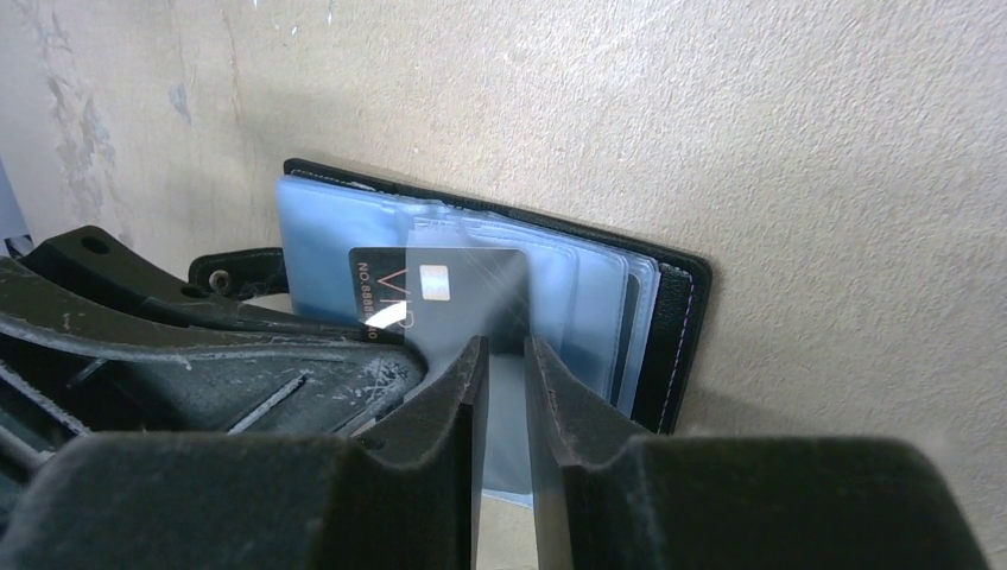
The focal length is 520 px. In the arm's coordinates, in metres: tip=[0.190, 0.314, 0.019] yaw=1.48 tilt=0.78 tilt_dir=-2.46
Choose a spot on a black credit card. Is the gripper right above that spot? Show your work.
Black credit card: at (442, 296)
Where the gripper would land: (518, 339)
Gap right in the image ≈ -0.023 m
Gap up in the image ≈ 0.011 m
Image right, in the arm's axes = (cos(yaw), sin(yaw)) = (cos(1.48), sin(1.48)) = (0.091, 0.996)
Image up, in the arm's axes = (-sin(yaw), cos(yaw)) = (-0.996, 0.091)
Move = gap right × image right + gap up × image up = -0.023 × (0.091, 0.996) + 0.011 × (-0.996, 0.091) = (-0.013, -0.022) m
Goal = tip + move = (0.190, 0.314) + (-0.013, -0.022) = (0.177, 0.292) m
Distance to move = √((-0.013)² + (-0.022)²) = 0.026 m
Lined up (within 0.02 m)? 0.026 ≥ 0.02, so no
